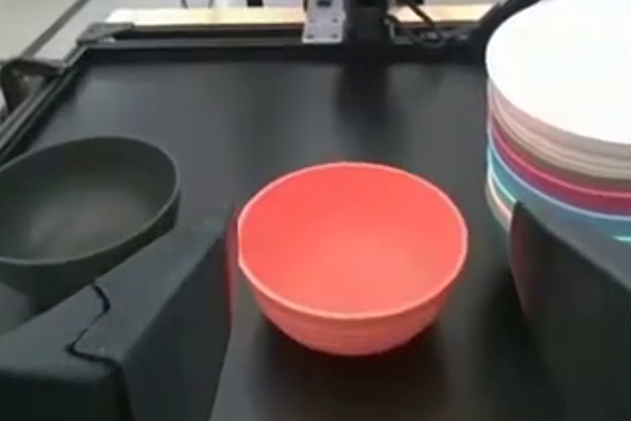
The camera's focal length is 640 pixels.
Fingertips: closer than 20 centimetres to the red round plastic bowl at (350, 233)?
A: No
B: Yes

A

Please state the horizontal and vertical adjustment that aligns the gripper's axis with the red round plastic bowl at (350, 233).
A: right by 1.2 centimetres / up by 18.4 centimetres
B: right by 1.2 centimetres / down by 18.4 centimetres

B

